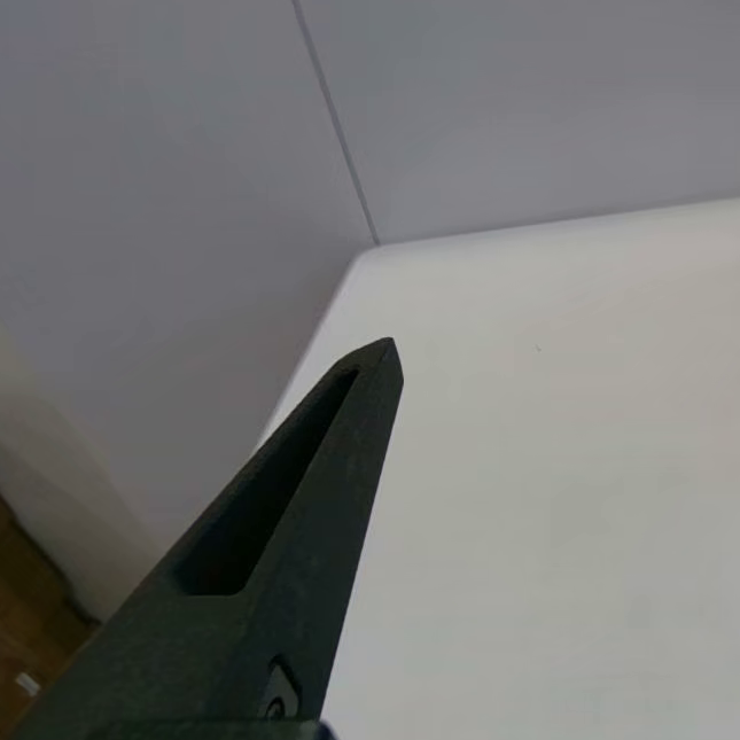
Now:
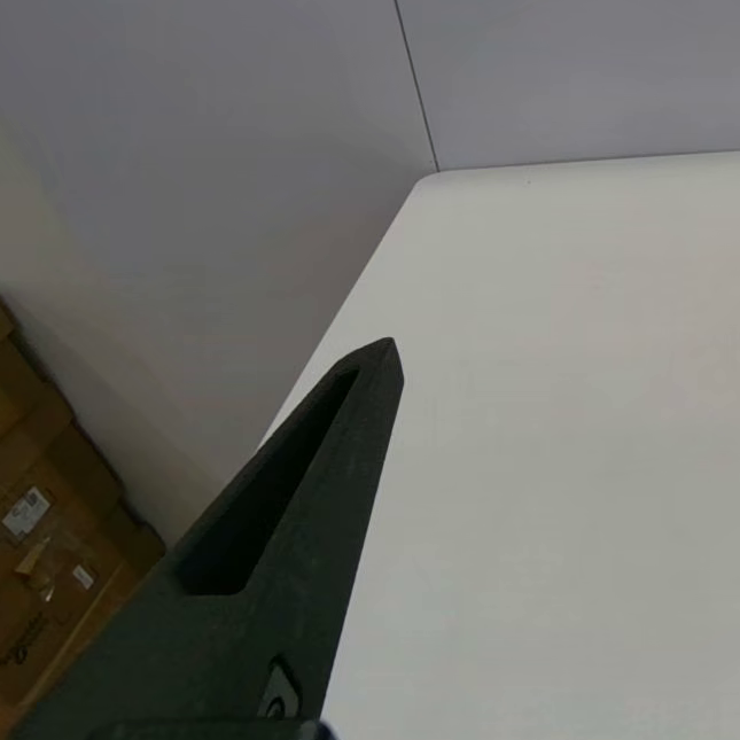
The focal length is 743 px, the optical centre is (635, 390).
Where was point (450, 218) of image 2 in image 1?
[391, 292]
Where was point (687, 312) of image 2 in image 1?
[626, 368]
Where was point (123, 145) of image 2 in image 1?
[55, 241]
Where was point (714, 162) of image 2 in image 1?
[643, 219]
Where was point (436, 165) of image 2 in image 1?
[375, 239]
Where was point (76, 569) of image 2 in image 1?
[20, 677]
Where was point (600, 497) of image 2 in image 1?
[553, 556]
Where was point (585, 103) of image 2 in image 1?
[515, 172]
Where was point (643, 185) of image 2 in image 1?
[576, 246]
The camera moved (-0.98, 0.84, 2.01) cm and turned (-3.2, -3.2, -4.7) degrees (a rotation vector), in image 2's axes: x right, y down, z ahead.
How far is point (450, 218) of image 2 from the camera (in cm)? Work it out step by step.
Match in image 1: (391, 292)
Lens distortion: small
Corrected for the turn = (391, 292) rotated by (3.2, 3.2, 4.7) degrees = (444, 233)
Shift in y = 233 - 218 = 15 px
Pixels from centre = 233 - 390 = -157 px
Depth = (focal length * move down - pixels from centre * move ahead) / shift = (743 * 0.84 - (-157) * 2.01) / 15 = (624.12 - (-315.57)) / 15 = 939.69 / 15 = 62.6 cm
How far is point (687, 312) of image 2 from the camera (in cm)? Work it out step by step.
Match in image 1: (626, 368)
Lens distortion: small
Corrected for the turn = (626, 368) rotated by (3.2, 3.2, 4.7) degrees = (671, 327)
Shift in x = 671 - 687 = -16 px
Pixels from centre = 671 - 635 = 36 px
Depth = (focal length * move right - pixels from centre * move ahead) / shift = (743 * (-0.98) - 36 * 2.01) / (-16) = (-728.14 - 72.36) / (-16) = -800.5 / (-16) = 50.0 cm
